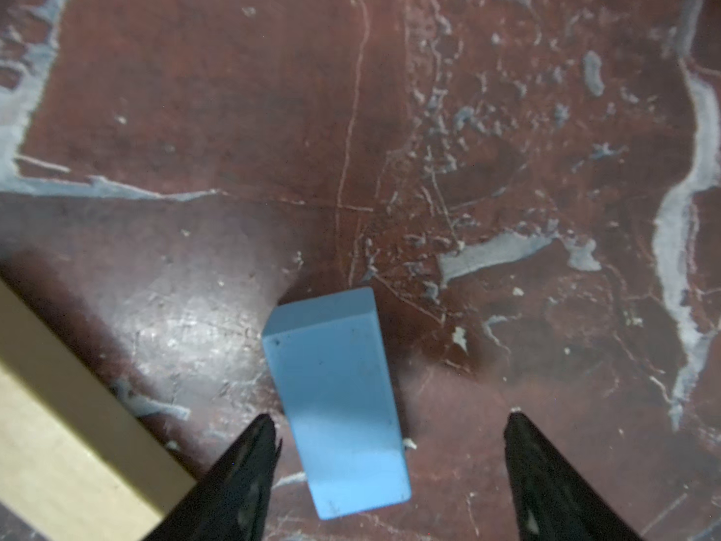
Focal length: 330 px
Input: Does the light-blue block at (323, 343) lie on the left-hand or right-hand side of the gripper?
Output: left
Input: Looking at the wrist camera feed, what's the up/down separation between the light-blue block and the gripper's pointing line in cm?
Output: 3.0 cm up
